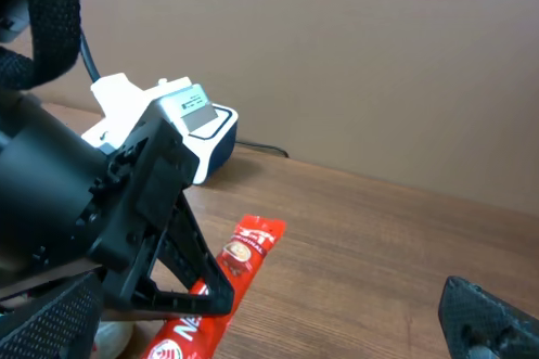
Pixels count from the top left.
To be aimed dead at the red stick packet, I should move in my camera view down.
